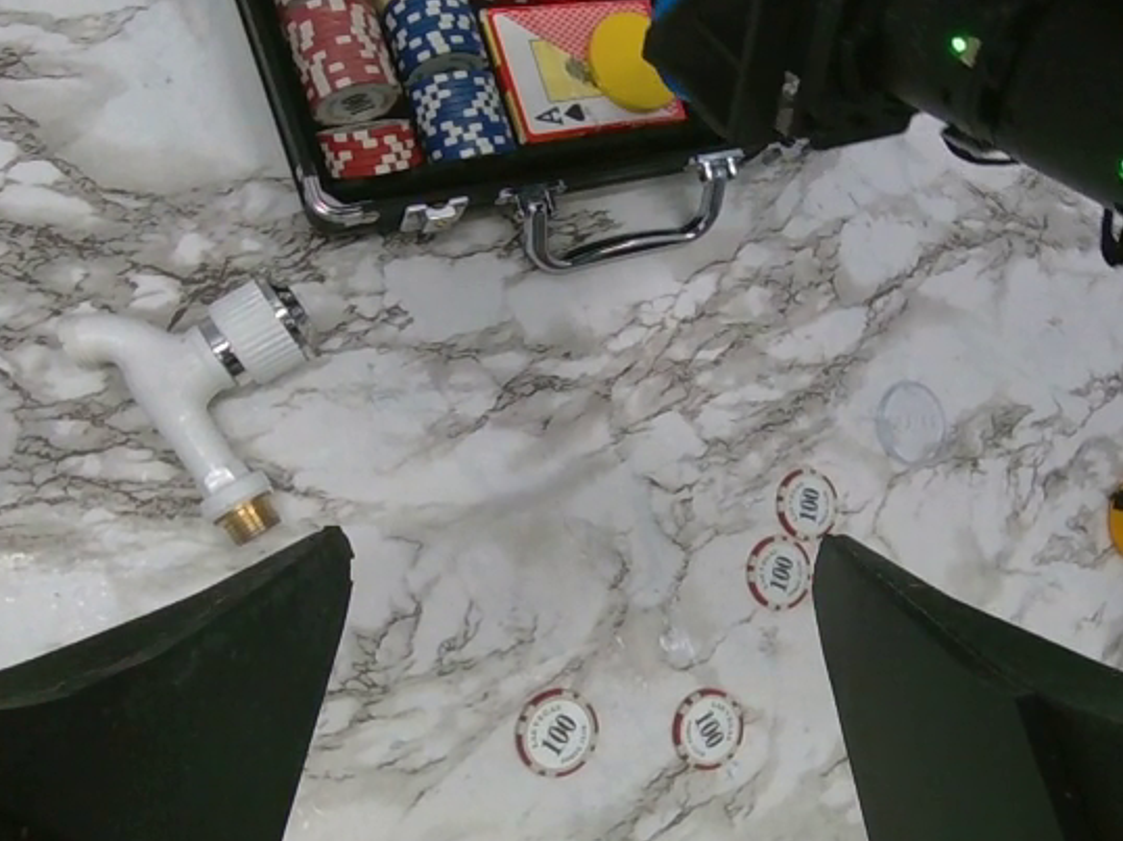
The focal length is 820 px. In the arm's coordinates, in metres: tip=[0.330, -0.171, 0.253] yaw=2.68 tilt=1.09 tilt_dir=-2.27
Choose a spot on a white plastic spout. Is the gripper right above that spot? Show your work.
White plastic spout: at (255, 332)
Spot straight below the gripper: (382, 572)
Offset right in the picture: about -0.058 m
Offset up in the picture: about 0.091 m
Picture right, in the arm's axes = (cos(yaw), sin(yaw)) = (cos(2.68), sin(2.68)) = (-0.895, 0.445)
Picture up, in the arm's axes = (-sin(yaw), cos(yaw)) = (-0.445, -0.895)
Move = offset right * picture right + offset up * picture up = -0.058 * (-0.895, 0.445) + 0.091 * (-0.445, -0.895) = (0.011, -0.107) m
Target = tip + move = (0.330, -0.171) + (0.011, -0.107) = (0.341, -0.278) m
Distance to move = sqrt(0.011^2 + (-0.107)^2) = 0.108 m
Lined up (within 0.02 m)? 0.108 >= 0.02, so no
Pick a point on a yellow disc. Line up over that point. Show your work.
Yellow disc: at (631, 82)
Spot straight below the gripper: (382, 572)
Offset right in the picture: about 0.101 m
Offset up in the picture: about 0.235 m
Picture right, in the arm's axes = (cos(yaw), sin(yaw)) = (cos(2.68), sin(2.68)) = (-0.895, 0.445)
Picture up, in the arm's axes = (-sin(yaw), cos(yaw)) = (-0.445, -0.895)
Move = offset right * picture right + offset up * picture up = 0.101 * (-0.895, 0.445) + 0.235 * (-0.445, -0.895) = (-0.195, -0.165) m
Target = tip + move = (0.330, -0.171) + (-0.195, -0.165) = (0.135, -0.336) m
Distance to move = sqrt((-0.195)^2 + (-0.165)^2) = 0.255 m
Already lined up (within 0.02 m)? 0.255 >= 0.02, so no
